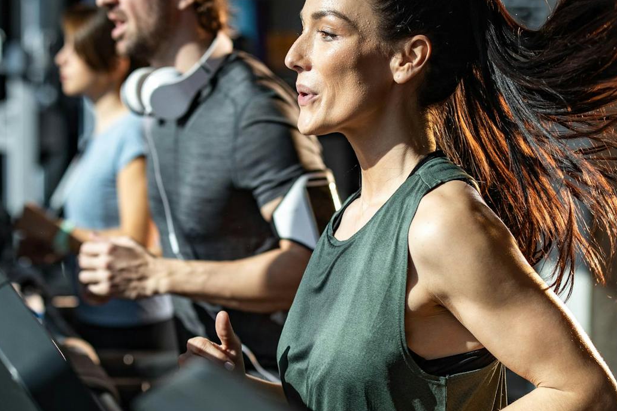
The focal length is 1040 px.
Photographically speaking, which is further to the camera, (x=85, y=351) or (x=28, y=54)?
(x=28, y=54)

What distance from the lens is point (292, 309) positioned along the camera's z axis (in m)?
1.15

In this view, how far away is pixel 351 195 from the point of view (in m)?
1.19

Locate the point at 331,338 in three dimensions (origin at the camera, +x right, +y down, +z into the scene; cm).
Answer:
(2, 13, 104)

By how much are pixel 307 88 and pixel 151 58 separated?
0.79 meters

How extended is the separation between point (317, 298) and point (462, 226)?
0.21 metres

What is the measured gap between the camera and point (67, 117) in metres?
6.73

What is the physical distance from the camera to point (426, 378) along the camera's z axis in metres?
1.01

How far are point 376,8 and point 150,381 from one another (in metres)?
1.59

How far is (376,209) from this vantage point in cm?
108

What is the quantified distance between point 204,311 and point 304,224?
258 millimetres

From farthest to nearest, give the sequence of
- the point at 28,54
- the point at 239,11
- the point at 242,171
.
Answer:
the point at 28,54, the point at 239,11, the point at 242,171

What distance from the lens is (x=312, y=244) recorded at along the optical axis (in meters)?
1.42

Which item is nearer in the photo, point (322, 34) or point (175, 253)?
point (322, 34)

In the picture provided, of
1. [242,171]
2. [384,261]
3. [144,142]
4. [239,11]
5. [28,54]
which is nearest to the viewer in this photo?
[384,261]

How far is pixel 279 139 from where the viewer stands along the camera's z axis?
1534 millimetres

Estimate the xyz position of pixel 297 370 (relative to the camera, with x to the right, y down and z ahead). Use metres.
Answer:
(-0.01, 0.17, 1.10)

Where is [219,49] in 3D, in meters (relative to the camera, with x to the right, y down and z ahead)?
(-0.15, -0.26, 1.71)

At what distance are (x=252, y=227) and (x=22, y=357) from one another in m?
0.86

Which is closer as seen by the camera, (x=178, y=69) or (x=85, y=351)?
(x=178, y=69)

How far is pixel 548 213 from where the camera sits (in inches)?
44.7

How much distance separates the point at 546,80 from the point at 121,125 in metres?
1.76

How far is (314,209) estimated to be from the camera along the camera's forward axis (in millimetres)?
1474
